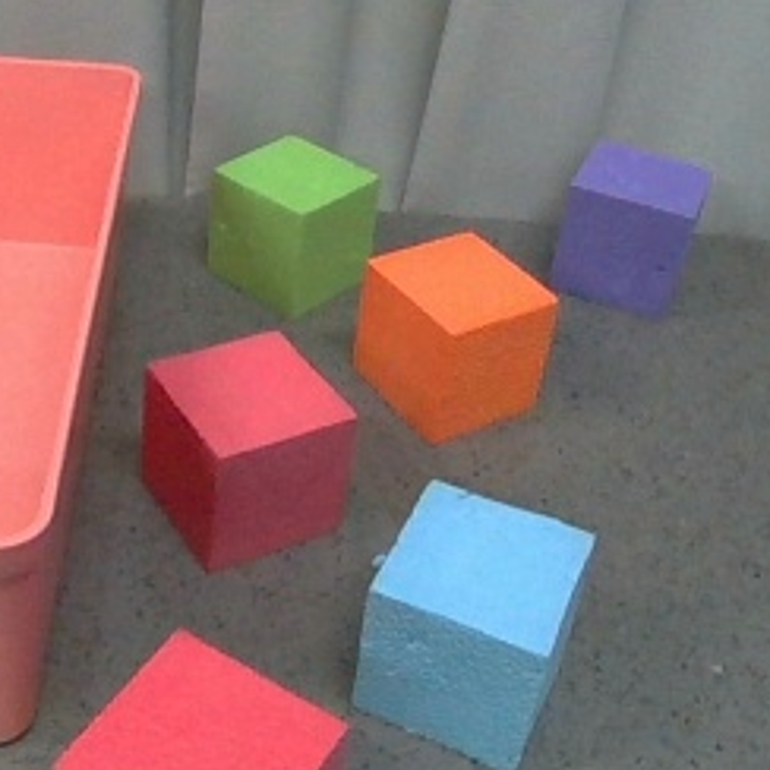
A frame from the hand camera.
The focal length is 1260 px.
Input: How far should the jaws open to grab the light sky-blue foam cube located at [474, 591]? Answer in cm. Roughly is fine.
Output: 6cm
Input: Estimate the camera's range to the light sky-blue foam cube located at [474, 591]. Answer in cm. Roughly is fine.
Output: 40cm
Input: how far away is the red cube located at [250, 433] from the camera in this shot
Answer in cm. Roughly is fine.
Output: 46cm
